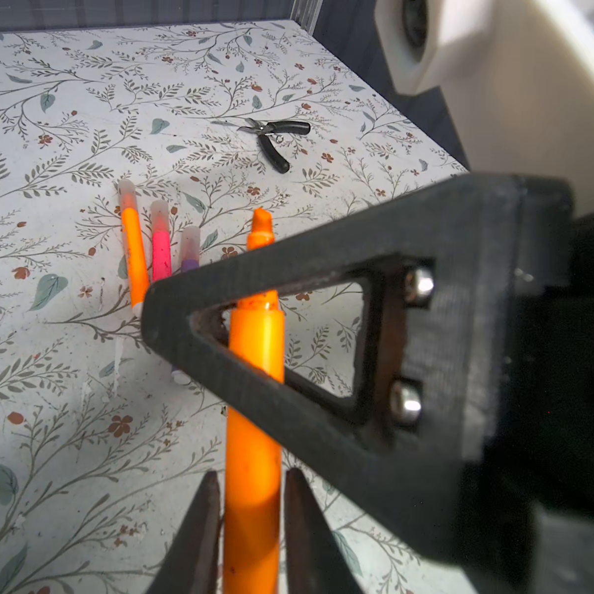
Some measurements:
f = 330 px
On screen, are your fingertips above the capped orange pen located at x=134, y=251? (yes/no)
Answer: No.
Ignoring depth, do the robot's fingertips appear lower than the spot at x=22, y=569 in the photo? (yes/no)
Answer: No.
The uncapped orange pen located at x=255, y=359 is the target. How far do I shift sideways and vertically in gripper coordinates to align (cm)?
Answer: Right by 0.2 cm / up by 3.7 cm.
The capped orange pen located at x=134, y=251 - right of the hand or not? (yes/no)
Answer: No.
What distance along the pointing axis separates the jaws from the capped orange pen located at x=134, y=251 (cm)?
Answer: About 19.9 cm.
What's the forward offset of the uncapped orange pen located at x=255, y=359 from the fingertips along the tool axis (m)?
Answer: About 0.006 m.
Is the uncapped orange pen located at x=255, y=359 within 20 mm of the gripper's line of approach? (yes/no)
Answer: No.
